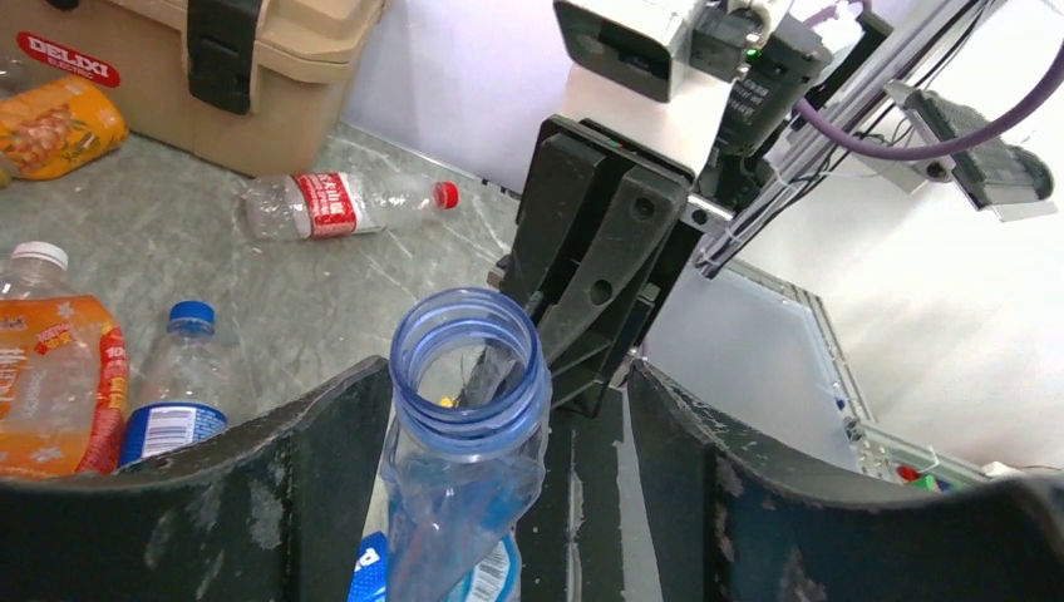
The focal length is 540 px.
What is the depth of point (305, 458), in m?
0.084
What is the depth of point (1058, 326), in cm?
118.7
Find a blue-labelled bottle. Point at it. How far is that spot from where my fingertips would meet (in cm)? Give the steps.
Where the fingertips would meet: pixel (508, 368), depth ~ 14.9 cm
Blue-labelled bottle: pixel (186, 388), depth ~ 36.5 cm
Ahead = object depth - fingertip depth = 36.5 - 14.9 = 21.6 cm
Right of the fingertips ~ -22.8 cm
Down from the fingertips ~ 4.0 cm
Distance = sqrt(ahead**2 + right**2 + down**2) = sqrt(21.6**2 + (-22.8)**2 + 4.0**2) = 31.7 cm
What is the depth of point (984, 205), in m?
0.544
